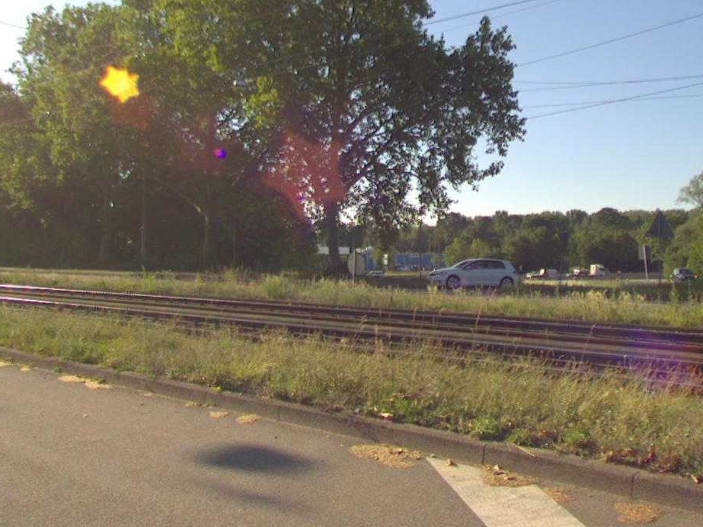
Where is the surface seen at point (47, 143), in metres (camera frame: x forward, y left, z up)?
(48.65, 18.86, 7.27)

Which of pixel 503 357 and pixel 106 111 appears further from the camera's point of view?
pixel 106 111

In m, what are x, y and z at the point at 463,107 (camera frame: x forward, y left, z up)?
(34.98, -5.15, 6.95)

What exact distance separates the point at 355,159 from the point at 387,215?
4618mm

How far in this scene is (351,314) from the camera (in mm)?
16260

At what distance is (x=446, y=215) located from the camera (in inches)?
1743

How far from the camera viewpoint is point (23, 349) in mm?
10051

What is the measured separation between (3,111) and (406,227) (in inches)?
1118

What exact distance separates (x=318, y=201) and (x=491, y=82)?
51.2 ft

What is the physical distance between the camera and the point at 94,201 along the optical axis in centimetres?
5740

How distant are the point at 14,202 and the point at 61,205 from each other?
5140 mm

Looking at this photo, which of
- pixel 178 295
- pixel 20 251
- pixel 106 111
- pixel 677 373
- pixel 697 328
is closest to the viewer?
pixel 677 373

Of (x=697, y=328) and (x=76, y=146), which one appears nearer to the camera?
(x=697, y=328)

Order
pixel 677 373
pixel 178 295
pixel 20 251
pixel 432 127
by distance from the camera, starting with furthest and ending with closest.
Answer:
pixel 20 251 > pixel 432 127 > pixel 178 295 > pixel 677 373

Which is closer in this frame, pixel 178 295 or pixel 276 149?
pixel 178 295

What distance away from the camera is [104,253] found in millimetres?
56198

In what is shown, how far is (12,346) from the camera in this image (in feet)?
34.2

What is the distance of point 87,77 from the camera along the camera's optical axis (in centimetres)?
4390

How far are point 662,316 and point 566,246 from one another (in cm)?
2874

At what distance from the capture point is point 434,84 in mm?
35209

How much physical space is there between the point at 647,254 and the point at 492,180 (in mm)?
12369

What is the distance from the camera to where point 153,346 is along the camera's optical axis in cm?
923

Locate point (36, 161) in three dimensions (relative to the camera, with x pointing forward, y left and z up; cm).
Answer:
(5800, 2334, 736)
